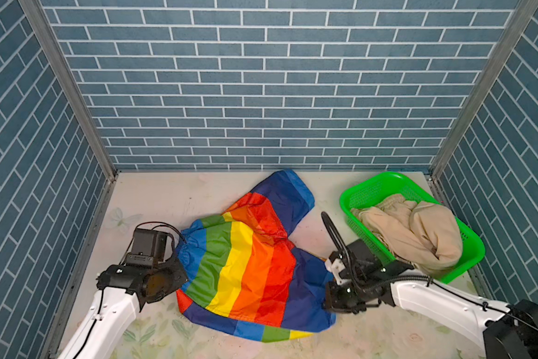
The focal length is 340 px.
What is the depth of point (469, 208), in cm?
109.2
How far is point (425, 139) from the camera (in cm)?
118.5
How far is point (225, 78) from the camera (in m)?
0.998
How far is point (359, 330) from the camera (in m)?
0.877
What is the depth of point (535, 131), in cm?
82.5
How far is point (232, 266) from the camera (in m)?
0.897
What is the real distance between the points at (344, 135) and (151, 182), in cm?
69.5
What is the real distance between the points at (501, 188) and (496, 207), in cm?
5.8
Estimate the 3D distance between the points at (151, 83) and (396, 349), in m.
0.989
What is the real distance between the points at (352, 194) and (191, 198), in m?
0.535
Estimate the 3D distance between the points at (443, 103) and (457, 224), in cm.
38.5
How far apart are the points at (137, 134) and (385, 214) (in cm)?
83.9
